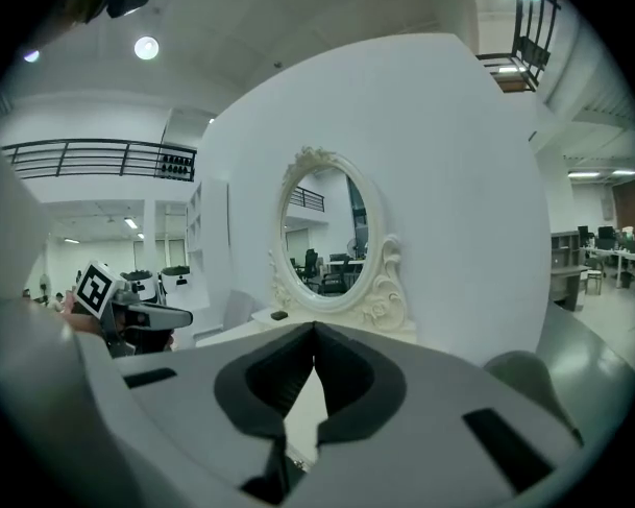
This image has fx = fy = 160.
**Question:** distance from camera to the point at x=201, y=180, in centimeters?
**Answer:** 113.1

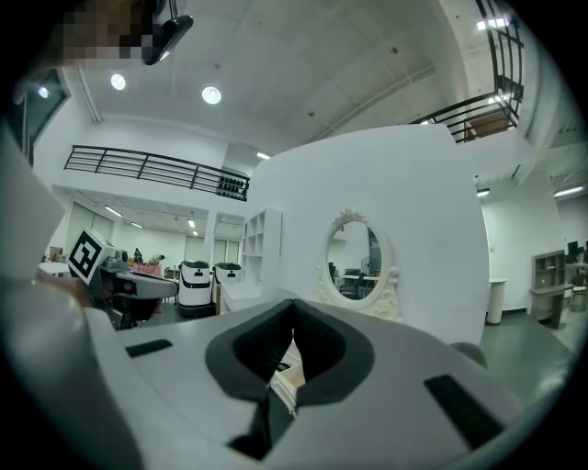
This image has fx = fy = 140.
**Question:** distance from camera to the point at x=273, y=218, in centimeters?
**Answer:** 182.8

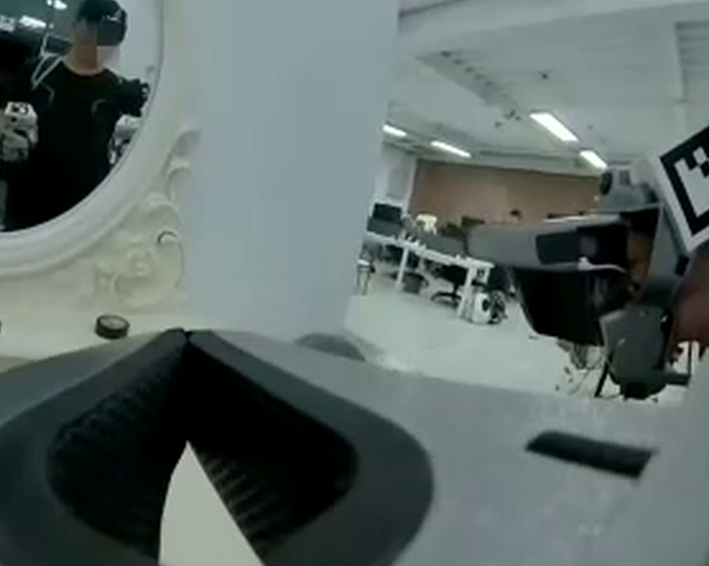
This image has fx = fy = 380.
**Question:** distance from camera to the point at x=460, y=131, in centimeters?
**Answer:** 612.0

